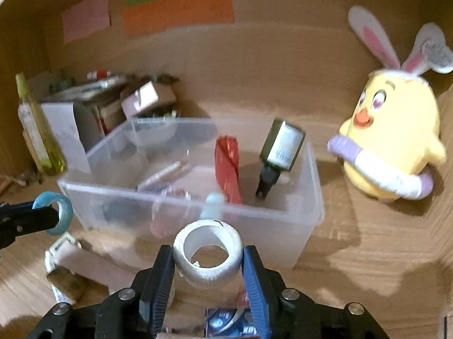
[request] will need to grip the bottle at (x=283, y=142), how wide is it
Roughly is fine. Don't use digits.
[reply] Four centimetres.
[request] Tell me the distance from the camera to the bottle at (x=283, y=142). Roughly is fine. Don't use digits.
[reply] Twenty-three centimetres.
